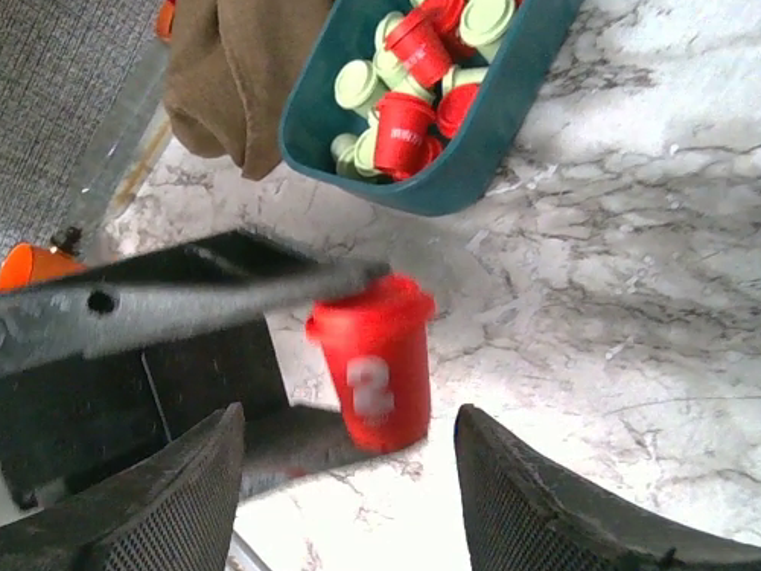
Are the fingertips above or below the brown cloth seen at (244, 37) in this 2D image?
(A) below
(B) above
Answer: A
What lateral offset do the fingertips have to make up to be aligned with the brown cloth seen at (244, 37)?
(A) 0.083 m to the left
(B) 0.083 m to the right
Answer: A
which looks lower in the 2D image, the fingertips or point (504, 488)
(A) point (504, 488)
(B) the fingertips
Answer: A
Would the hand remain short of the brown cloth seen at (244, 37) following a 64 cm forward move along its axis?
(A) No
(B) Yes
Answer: A
